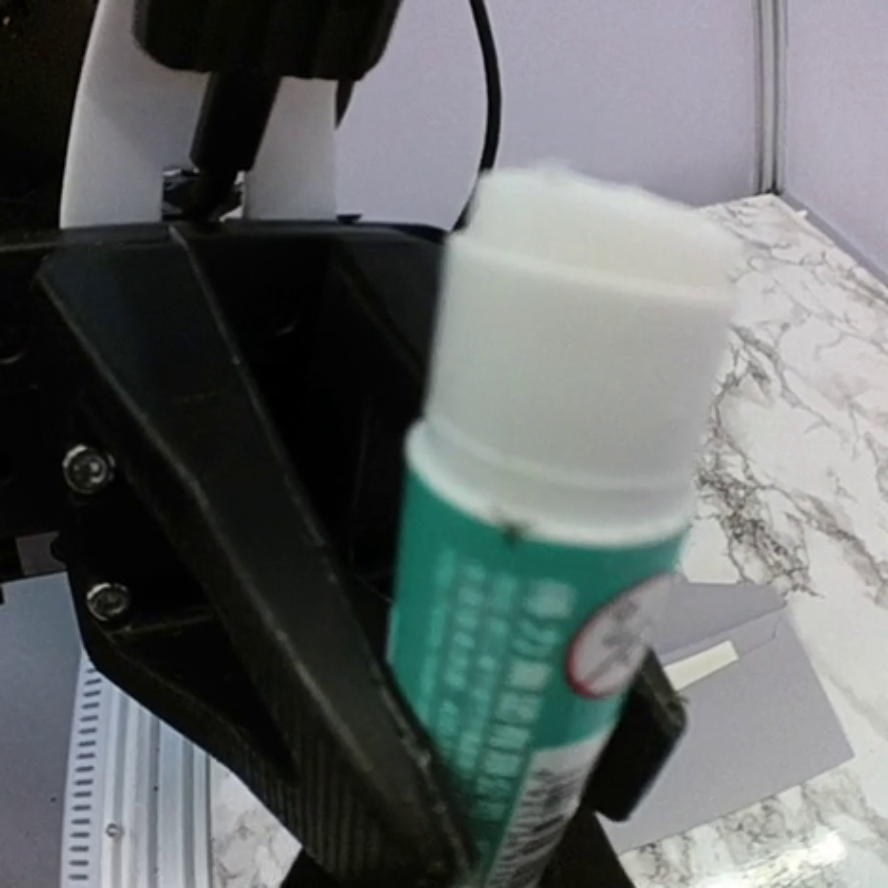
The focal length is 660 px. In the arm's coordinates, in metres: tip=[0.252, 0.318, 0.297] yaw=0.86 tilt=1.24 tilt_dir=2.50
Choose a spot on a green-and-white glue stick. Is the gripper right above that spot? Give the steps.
Green-and-white glue stick: at (587, 295)
Spot straight below the gripper: (433, 783)
Error right in the image ~ 0.025 m
Error up in the image ~ -0.001 m
Image right, in the arm's axes = (cos(yaw), sin(yaw)) = (cos(0.86), sin(0.86)) = (0.652, 0.758)
Image up, in the arm's axes = (-sin(yaw), cos(yaw)) = (-0.758, 0.652)
Move = error right * image right + error up * image up = 0.025 * (0.652, 0.758) + (-0.001) * (-0.758, 0.652) = (0.017, 0.018) m
New position = tip + move = (0.252, 0.318) + (0.017, 0.018) = (0.269, 0.336) m
Distance to move = sqrt(0.017**2 + 0.018**2) = 0.025 m
Lined up (within 0.02 m)? 0.025 >= 0.02, so no
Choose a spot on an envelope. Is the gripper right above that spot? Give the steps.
Envelope: at (765, 731)
Spot straight below the gripper: (433, 783)
Error right in the image ~ 0.144 m
Error up in the image ~ 0.082 m
Image right, in the arm's axes = (cos(yaw), sin(yaw)) = (cos(0.86), sin(0.86)) = (0.652, 0.758)
Image up, in the arm's axes = (-sin(yaw), cos(yaw)) = (-0.758, 0.652)
Move = error right * image right + error up * image up = 0.144 * (0.652, 0.758) + 0.082 * (-0.758, 0.652) = (0.032, 0.163) m
New position = tip + move = (0.252, 0.318) + (0.032, 0.163) = (0.284, 0.481) m
Distance to move = sqrt(0.032**2 + 0.163**2) = 0.166 m
Lined up (within 0.02 m)? 0.166 >= 0.02, so no
